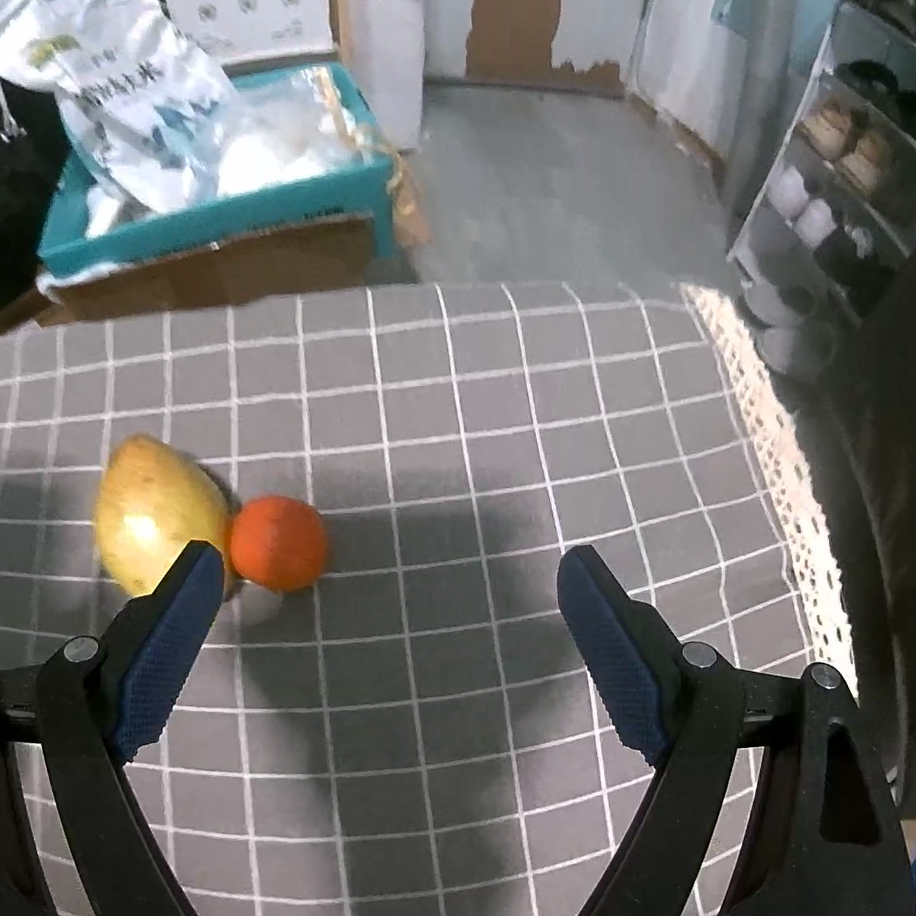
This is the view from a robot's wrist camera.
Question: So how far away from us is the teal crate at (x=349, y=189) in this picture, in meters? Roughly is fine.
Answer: Its depth is about 0.41m.

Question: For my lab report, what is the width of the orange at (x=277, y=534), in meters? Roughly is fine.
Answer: Somewhere near 0.04m.

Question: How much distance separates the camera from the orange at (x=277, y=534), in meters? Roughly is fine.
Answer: 0.20m from the camera.

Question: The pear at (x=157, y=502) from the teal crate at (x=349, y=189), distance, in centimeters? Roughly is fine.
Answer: About 34cm apart.

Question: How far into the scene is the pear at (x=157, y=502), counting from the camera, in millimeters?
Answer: 183mm or so.

